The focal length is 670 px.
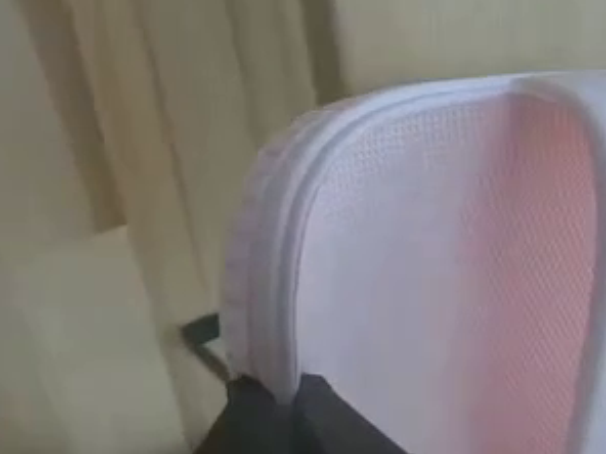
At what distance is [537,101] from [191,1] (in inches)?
6.91

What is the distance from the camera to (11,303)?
246 millimetres

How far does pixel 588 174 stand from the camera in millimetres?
134

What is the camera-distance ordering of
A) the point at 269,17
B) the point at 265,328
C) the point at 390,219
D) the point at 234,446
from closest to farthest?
the point at 234,446
the point at 265,328
the point at 390,219
the point at 269,17

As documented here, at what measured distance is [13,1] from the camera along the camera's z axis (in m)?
0.232

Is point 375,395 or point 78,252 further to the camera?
point 78,252

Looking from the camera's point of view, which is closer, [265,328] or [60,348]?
[265,328]

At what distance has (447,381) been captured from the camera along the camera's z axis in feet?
0.470

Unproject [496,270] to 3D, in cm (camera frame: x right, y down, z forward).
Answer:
(3.9, 0.9, 14.2)

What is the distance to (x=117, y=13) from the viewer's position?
25.3 centimetres

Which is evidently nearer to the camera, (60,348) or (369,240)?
(369,240)

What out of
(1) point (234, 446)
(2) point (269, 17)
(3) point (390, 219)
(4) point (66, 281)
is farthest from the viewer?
(2) point (269, 17)

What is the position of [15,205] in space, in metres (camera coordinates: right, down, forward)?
(-0.109, -0.008, 0.242)

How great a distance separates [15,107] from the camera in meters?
0.237

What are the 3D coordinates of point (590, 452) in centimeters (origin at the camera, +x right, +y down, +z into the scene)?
(5.8, 4.6, 13.8)

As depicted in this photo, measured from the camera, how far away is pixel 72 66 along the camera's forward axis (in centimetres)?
24.7

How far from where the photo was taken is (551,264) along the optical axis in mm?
141

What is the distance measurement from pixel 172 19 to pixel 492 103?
170 mm

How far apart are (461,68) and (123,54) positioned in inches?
5.84

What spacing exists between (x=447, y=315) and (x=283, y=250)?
0.160ft

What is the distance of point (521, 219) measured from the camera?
14.0 cm

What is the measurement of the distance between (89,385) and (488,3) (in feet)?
0.679

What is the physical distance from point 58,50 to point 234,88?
0.245ft
